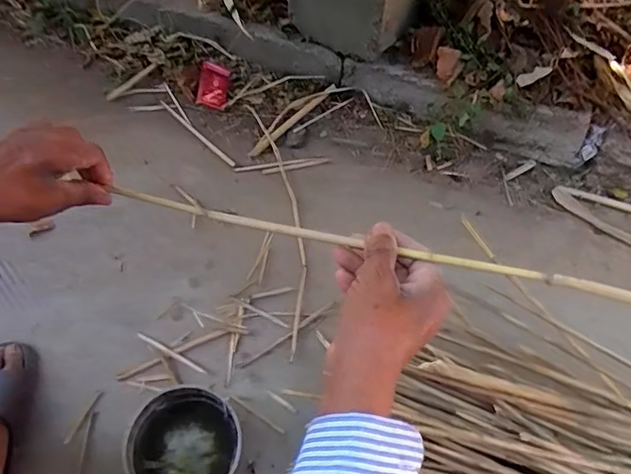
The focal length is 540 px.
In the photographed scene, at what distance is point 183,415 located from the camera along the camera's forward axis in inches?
32.94

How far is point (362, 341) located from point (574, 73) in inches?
34.60

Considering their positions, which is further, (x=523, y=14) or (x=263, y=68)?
(x=263, y=68)

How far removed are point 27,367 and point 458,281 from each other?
0.701 m

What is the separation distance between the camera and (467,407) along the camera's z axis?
2.615ft

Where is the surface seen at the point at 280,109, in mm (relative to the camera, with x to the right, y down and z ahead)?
(-73, -269, 1143)

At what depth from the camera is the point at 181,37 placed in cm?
114.6

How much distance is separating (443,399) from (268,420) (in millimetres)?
271

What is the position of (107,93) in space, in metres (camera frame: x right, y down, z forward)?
(-0.448, -0.309, 1.172)

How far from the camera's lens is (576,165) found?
108.6 cm

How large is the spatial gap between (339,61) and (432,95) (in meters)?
0.204

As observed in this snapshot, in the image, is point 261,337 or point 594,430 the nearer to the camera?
point 594,430

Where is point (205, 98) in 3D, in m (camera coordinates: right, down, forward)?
(-0.230, -0.290, 1.140)

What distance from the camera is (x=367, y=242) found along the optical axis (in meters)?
0.424

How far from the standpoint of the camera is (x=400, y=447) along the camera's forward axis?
1.103ft

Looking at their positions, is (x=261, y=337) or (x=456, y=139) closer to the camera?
(x=261, y=337)

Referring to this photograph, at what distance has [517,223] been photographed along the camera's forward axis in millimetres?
1043

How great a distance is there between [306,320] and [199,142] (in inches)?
17.77

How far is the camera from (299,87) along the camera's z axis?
1158mm

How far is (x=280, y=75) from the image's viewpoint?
118.2cm

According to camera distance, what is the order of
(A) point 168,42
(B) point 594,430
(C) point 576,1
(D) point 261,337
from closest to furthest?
(B) point 594,430, (D) point 261,337, (C) point 576,1, (A) point 168,42

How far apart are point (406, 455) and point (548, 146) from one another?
894 millimetres

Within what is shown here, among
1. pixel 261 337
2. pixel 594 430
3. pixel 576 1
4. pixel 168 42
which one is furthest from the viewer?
pixel 168 42
